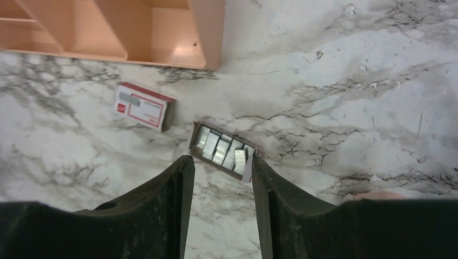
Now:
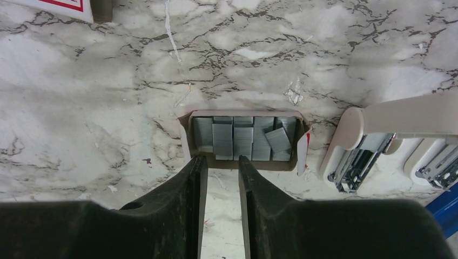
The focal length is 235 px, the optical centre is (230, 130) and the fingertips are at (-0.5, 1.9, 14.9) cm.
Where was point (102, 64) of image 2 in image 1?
[159, 147]
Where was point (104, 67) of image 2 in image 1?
[160, 149]
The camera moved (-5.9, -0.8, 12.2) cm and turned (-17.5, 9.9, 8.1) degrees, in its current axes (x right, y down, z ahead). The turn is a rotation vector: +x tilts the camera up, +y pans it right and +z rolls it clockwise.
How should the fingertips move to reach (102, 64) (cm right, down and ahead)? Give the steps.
Match in image 1: (159, 147)
Lens distortion: small
Without the rotation = (159, 147) rotated by (17.5, -9.9, -8.1) degrees = (108, 87)
Shift in y = 87 - 64 = 23 px
Pixels from centre = 87 - 130 = -43 px
Depth = (focal length * move down - pixels from centre * move ahead) / shift = (235 * (-0.8) - (-43) * 12.2) / 23 = (-188 - (-524.6)) / 23 = 336.6 / 23 = 14.6 cm
Right of the camera = (x - centre x) * depth / focal length = (102 - 230) * 14.6 / 235 = -8.0 cm
Down from the camera = (y - centre y) * depth / focal length = (64 - 130) * 14.6 / 235 = -4.1 cm
Offset = (right, down, depth) - fingertips = (-8.0, -4.1, 14.6) - (-0.5, 1.9, 14.9) = (-7.5, -6.0, -0.3) cm
Would the fingertips close on that exact spot? no
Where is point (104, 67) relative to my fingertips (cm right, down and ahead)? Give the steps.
Match in image 1: (160, 149)
Lens distortion: small
Without the rotation = (160, 149) rotated by (17.5, -9.9, -8.1) degrees = (110, 89)
Shift in y = 89 - 67 = 22 px
Pixels from centre = 89 - 130 = -41 px
Depth = (focal length * move down - pixels from centre * move ahead) / shift = (235 * (-0.8) - (-41) * 12.2) / 22 = (-188 - (-500.2)) / 22 = 312.2 / 22 = 14.2 cm
Right of the camera = (x - centre x) * depth / focal length = (104 - 230) * 14.2 / 235 = -7.6 cm
Down from the camera = (y - centre y) * depth / focal length = (67 - 130) * 14.2 / 235 = -3.8 cm
Offset = (right, down, depth) - fingertips = (-7.6, -3.8, 14.2) - (-0.5, 1.9, 14.9) = (-7.1, -5.7, -0.7) cm
Would the fingertips close on that exact spot? no
